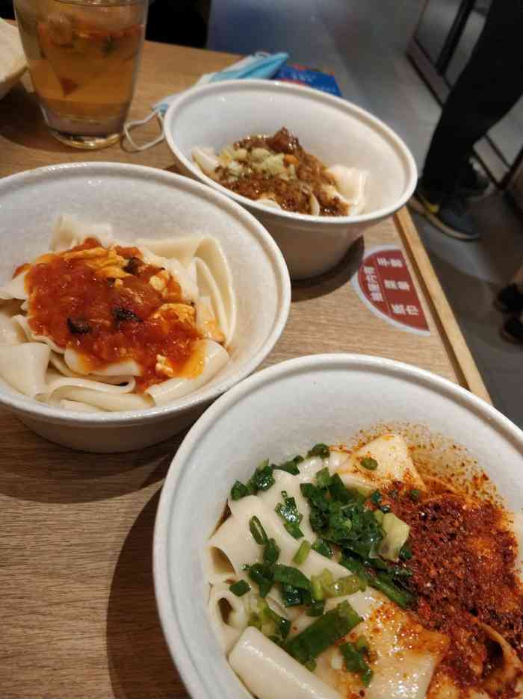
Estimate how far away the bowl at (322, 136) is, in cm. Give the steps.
Edges: (178, 94), (345, 255)
Actual span ≈ 16.8 cm
Span in pixels = √((345 − 178)² + (255 − 94)²) = 232 px
Focal length ≈ 540 px
Depth = focal length × actual span ÷ span in pixels = 540 × 16.8 ÷ 232 = 39.1 cm
